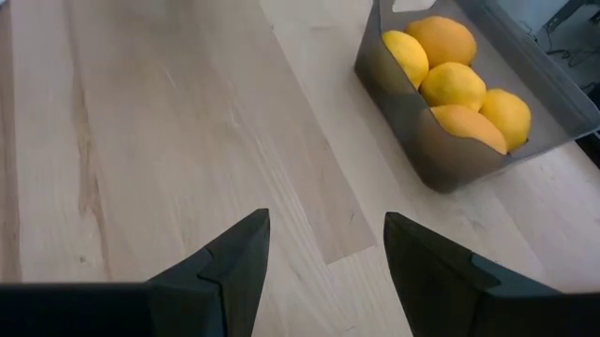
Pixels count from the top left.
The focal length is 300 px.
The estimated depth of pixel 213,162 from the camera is 9.8 inches.
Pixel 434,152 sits 10.0 inches from the camera.
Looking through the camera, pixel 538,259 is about 10.7 inches away.
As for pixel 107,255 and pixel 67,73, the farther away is pixel 67,73.
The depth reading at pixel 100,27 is 11.4 inches.
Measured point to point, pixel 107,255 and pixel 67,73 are 6.6 inches apart.
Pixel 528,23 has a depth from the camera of 83.2 inches.
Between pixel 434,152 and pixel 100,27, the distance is 13.0 inches.
